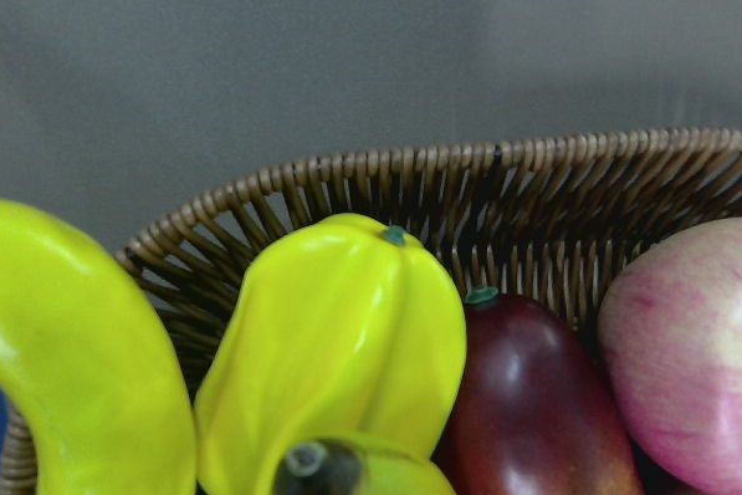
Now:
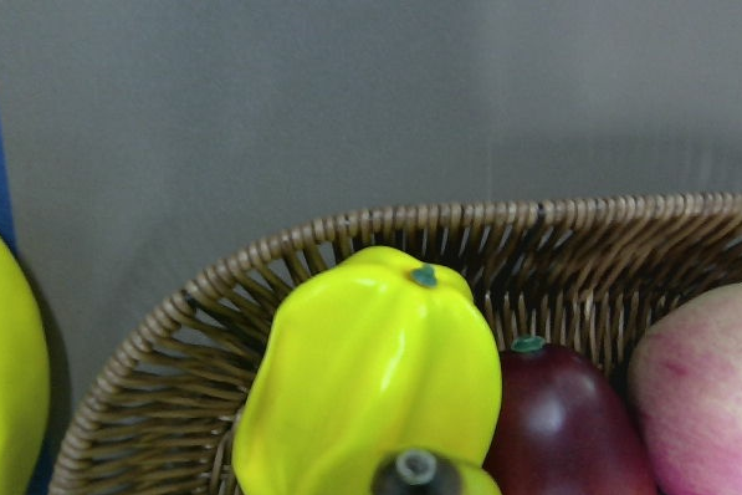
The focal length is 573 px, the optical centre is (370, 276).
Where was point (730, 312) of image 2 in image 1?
[697, 246]
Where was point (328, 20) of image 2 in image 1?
out of view
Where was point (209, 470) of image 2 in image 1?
hidden
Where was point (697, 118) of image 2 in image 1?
[670, 65]
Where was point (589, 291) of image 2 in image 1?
[560, 241]
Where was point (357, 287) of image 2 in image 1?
moved
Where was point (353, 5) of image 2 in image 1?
out of view
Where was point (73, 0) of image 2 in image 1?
out of view
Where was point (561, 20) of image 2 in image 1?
out of view
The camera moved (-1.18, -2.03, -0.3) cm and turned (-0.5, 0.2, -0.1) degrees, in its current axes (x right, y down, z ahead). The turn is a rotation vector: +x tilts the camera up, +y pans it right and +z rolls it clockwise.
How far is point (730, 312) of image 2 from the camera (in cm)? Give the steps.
In image 1: (697, 246)
Lens distortion: small
Without the rotation = (697, 246) rotated by (0.5, -0.2, 0.1) degrees = (695, 242)
Parallax in y = 242 - 312 = -70 px
Pixels from centre = 242 - 276 = -34 px
Depth = (focal length * move down - pixels from centre * move ahead) / parallax = (573 * (-2.03) - (-34) * (-0.3)) / (-70) = (-1163.19 - 10.2) / (-70) = -1173.39 / (-70) = 16.8 cm
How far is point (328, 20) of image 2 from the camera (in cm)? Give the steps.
In image 1: out of view, so can't triangulate
Estimated depth: about 18.9 cm
